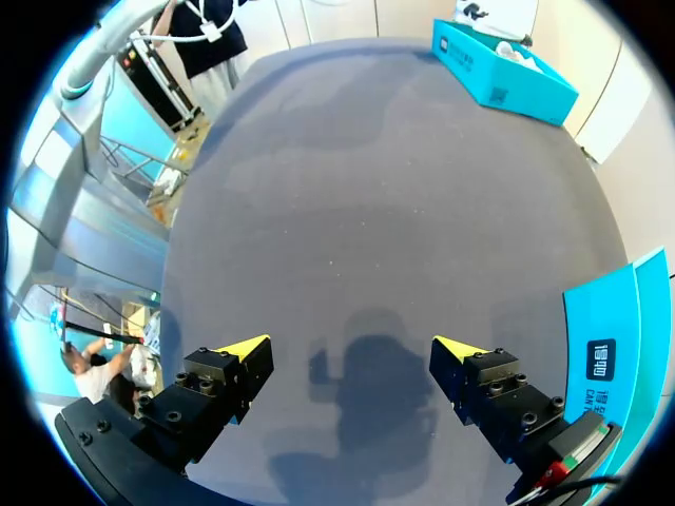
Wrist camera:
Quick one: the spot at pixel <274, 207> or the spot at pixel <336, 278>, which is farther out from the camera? spot at pixel <274, 207>
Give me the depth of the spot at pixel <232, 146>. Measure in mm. 364
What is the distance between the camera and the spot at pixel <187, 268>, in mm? 286
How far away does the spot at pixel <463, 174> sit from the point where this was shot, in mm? 286
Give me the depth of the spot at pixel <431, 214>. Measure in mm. 270
